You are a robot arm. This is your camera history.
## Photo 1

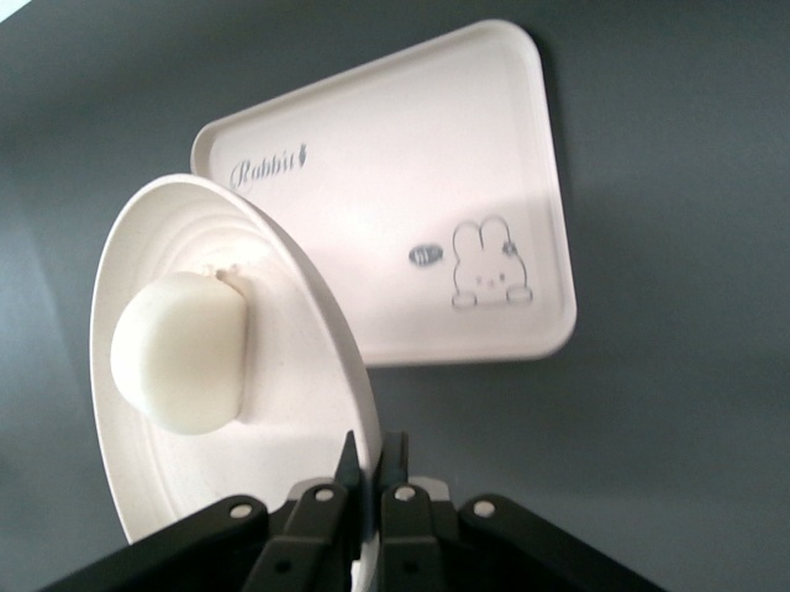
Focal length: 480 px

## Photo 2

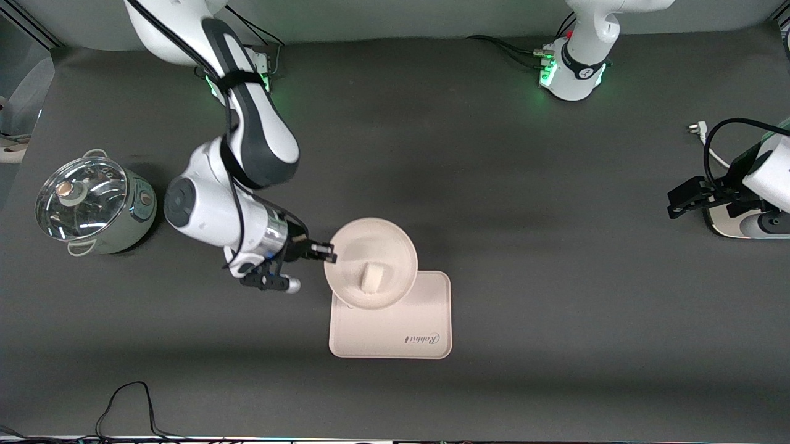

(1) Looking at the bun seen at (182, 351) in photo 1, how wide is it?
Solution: Side to side, the width of the bun seen at (182, 351) in photo 1 is about 50 millimeters.
